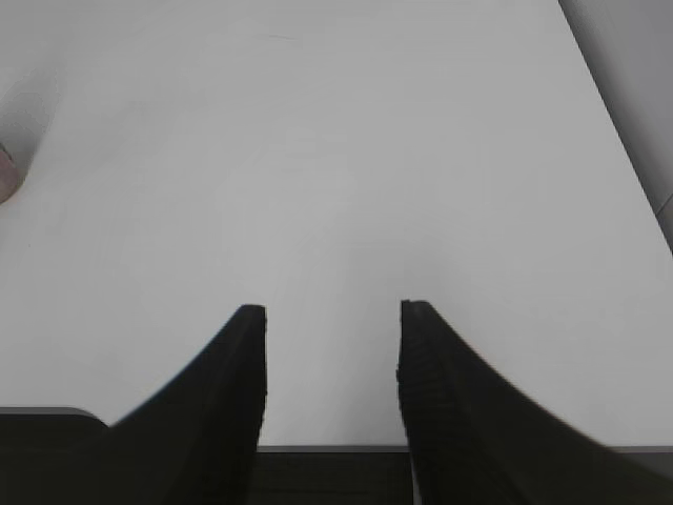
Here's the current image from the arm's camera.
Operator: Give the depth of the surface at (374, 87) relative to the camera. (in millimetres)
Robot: Roughly 529 millimetres
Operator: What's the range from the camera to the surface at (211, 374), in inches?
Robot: Roughly 3.4 inches
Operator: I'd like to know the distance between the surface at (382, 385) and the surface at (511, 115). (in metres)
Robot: Roughly 0.301 metres
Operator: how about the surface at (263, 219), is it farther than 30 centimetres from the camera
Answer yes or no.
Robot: Yes
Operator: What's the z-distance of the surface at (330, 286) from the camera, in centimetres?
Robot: Roughly 39.8 centimetres
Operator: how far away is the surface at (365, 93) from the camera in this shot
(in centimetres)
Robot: Roughly 52.4 centimetres
